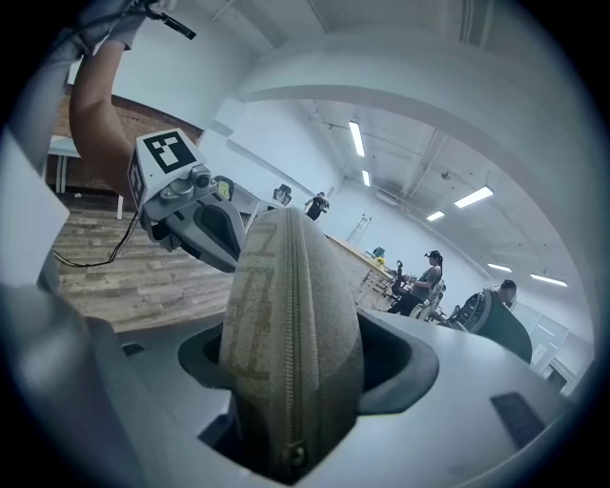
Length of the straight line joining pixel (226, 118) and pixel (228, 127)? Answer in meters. 0.176 meters.
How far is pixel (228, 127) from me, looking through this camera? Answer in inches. 86.1 inches.
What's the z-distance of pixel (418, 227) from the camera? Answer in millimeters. 5296 millimeters.
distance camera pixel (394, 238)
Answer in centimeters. 563.7 centimeters.
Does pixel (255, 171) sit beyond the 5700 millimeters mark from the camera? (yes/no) No.
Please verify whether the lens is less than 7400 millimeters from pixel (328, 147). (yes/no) Yes.
